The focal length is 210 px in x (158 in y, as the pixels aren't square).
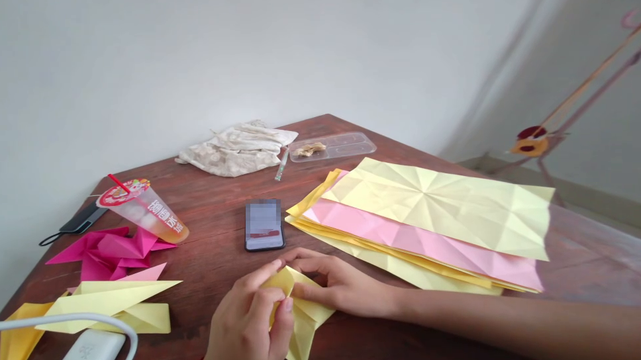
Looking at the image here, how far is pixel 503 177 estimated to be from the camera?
4.830ft

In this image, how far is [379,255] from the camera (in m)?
0.34

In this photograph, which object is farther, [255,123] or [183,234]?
[255,123]

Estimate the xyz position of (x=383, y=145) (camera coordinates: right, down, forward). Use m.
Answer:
(0.151, -0.117, 0.649)

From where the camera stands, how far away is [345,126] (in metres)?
0.79

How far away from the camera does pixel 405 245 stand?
347 mm

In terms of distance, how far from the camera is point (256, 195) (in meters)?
0.47

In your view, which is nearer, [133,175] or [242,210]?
[242,210]

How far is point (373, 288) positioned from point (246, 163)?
46.0cm

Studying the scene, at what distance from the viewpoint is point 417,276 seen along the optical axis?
313 mm

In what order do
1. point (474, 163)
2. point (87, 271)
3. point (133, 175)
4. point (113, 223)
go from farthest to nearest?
point (474, 163)
point (133, 175)
point (113, 223)
point (87, 271)

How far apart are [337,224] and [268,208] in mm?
135

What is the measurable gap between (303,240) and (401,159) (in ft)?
1.17

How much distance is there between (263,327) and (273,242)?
0.588 ft

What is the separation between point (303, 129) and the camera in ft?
2.63

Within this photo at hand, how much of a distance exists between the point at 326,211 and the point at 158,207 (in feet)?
1.00

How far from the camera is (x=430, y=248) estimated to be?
343 mm

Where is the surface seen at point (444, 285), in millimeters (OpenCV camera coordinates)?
(149, 180, 308)

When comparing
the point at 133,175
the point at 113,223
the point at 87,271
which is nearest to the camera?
the point at 87,271

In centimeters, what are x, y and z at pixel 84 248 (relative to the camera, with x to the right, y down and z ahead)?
(-49.9, 19.3, 29.8)

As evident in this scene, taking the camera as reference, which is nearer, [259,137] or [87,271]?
[87,271]

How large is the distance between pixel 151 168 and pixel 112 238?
479mm

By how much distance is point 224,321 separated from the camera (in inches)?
6.76
